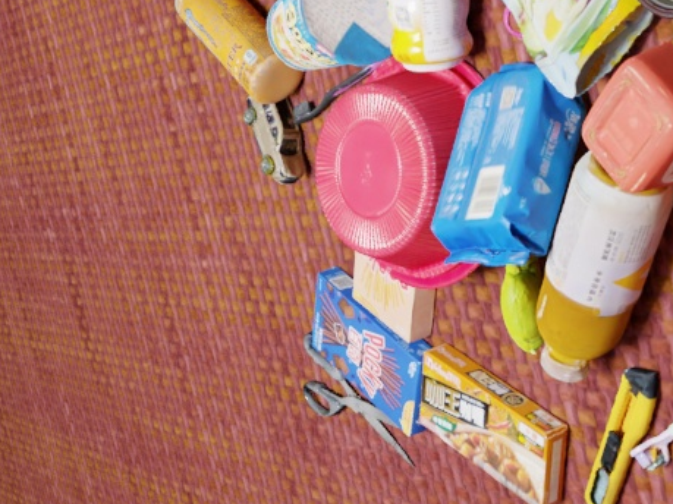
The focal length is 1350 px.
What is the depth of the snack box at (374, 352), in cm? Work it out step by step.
Opposite edges: (319, 273), (420, 431)
Physical size across the view ~ 17.1 cm
Size in the image = sqrt((420 - 319)**2 + (431 - 273)**2) = 188 px
Depth = focal length * physical size / size in the image = 1350 * 17.1 / 188 = 122.8 cm
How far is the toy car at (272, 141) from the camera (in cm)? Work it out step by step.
Opposite edges: (265, 103), (292, 184)
Physical size across the view ~ 7.9 cm
Size in the image = sqrt((292 - 265)**2 + (184 - 103)**2) = 85 px
Depth = focal length * physical size / size in the image = 1350 * 7.9 / 85 = 125.5 cm
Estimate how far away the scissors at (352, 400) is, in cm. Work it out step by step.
Opposite edges: (303, 348), (414, 461)
Physical size across the view ~ 15.2 cm
Size in the image = sqrt((414 - 303)**2 + (461 - 348)**2) = 158 px
Depth = focal length * physical size / size in the image = 1350 * 15.2 / 158 = 129.9 cm
